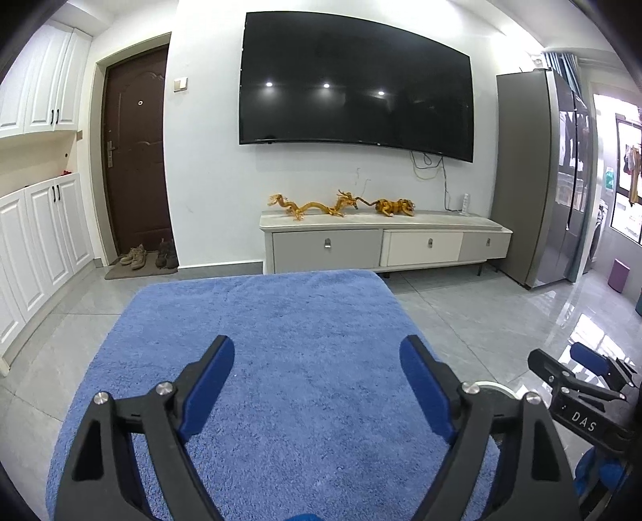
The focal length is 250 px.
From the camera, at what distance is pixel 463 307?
4.148ft

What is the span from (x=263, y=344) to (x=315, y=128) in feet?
3.97

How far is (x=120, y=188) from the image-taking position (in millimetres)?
1609

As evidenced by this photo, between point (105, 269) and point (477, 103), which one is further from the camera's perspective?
point (105, 269)

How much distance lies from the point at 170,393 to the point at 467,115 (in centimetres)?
197.4

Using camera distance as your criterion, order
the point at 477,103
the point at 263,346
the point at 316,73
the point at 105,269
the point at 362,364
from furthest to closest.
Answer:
the point at 105,269 > the point at 477,103 > the point at 316,73 > the point at 263,346 > the point at 362,364

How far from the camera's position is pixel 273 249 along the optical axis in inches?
47.43

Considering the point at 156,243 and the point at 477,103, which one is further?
the point at 156,243

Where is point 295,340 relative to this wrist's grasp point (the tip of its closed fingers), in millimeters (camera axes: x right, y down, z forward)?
(-34, 76, 251)

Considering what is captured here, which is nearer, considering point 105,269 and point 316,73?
point 316,73

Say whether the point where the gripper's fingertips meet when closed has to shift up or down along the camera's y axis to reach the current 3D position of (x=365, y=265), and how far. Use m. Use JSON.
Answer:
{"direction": "up", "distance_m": 0.060}

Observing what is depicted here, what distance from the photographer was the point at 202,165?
121.6 cm

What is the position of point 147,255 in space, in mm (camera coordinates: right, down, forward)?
(-1515, -132, 1814)

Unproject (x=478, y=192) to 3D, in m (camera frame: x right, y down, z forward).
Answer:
(1.318, -0.635, 1.626)

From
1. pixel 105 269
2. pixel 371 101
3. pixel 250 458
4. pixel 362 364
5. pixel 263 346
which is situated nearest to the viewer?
pixel 250 458

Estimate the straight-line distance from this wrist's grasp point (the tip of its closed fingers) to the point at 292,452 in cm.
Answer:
18.4

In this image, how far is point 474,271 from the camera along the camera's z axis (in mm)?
1688

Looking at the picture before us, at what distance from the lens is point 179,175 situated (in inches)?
47.61

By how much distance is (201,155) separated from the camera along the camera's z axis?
3.894 feet

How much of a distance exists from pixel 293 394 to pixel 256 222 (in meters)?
1.28

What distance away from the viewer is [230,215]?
1382 mm

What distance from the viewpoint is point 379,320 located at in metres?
0.43

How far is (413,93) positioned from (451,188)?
75.6 centimetres

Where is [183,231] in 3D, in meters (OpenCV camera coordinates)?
(-0.835, -0.243, 1.366)

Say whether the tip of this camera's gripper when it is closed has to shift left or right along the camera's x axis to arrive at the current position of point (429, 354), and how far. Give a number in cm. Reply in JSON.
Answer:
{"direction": "right", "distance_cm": 4.8}

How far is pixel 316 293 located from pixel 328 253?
2.585ft

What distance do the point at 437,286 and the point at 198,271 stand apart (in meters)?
1.57
